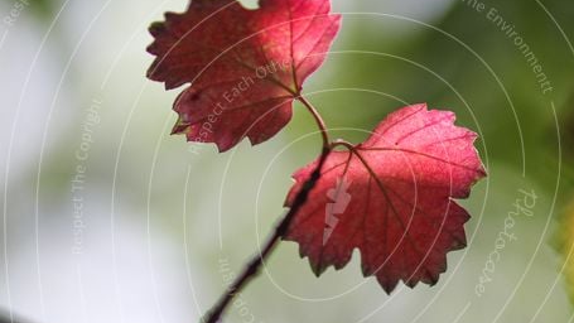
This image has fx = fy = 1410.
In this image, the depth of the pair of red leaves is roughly 38.7 cm.
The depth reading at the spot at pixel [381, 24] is 49.6 cm.
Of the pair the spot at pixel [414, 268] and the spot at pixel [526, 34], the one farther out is the spot at pixel [526, 34].
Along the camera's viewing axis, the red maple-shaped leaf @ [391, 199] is 39.1 cm out.
